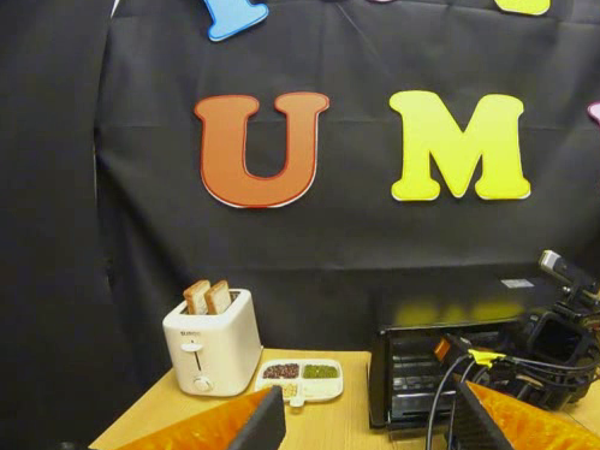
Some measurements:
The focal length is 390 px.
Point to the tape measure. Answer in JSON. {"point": null}
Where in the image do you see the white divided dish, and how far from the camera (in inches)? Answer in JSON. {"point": [300, 377], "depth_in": 25.1}
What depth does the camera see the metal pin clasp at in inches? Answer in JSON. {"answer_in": null}
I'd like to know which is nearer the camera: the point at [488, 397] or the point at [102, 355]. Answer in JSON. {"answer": "point at [488, 397]"}
